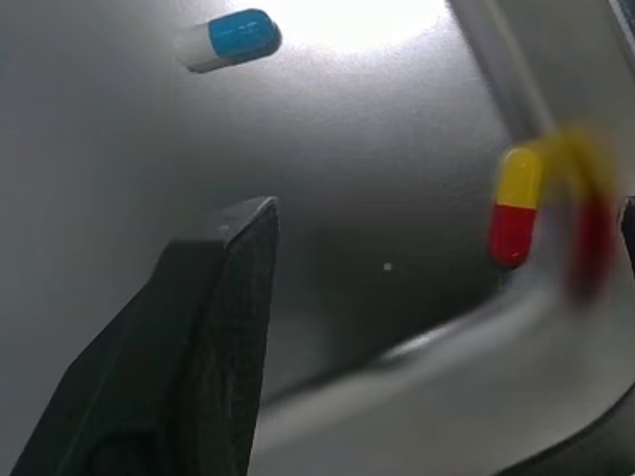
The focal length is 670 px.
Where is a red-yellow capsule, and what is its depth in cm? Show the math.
Pixel: (516, 205)
Edges: (503, 266), (527, 149)
Apparent size = √((527 - 503)² + (266 - 149)²) = 119 px
Actual size ≈ 2.2 cm
Depth = focal length · actual size / apparent size = 670 · 2.2 / 119 = 12.4 cm
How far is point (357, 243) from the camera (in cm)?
13.0
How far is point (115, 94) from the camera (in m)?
0.14
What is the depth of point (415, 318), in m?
0.13
